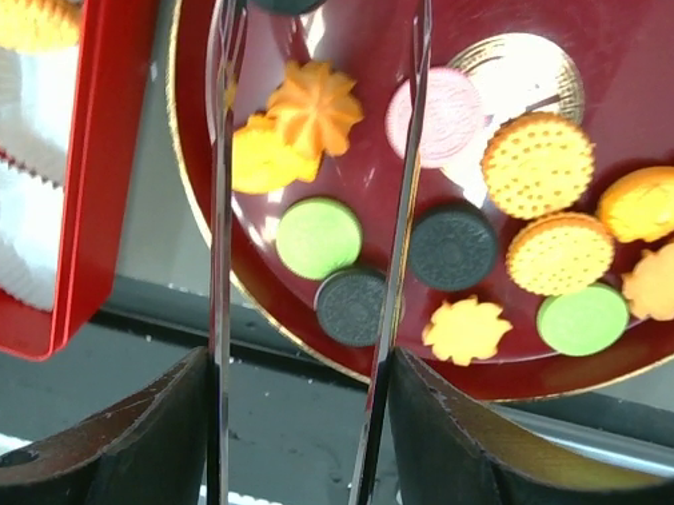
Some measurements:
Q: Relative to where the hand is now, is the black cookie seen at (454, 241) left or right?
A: Right, that's it.
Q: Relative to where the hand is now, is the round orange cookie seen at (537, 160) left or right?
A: Right, that's it.
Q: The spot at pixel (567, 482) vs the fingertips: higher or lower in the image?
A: In the image, the spot at pixel (567, 482) appears lower than the fingertips.
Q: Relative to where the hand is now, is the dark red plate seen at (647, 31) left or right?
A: Right, that's it.
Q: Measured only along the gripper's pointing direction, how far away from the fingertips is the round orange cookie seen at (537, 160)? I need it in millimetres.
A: 116 mm.
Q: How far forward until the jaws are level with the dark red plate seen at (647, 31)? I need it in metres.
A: Approx. 0.145 m.
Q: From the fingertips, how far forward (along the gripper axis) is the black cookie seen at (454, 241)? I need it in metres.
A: 0.103 m.
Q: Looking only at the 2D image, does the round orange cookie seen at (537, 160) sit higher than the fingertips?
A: Yes.
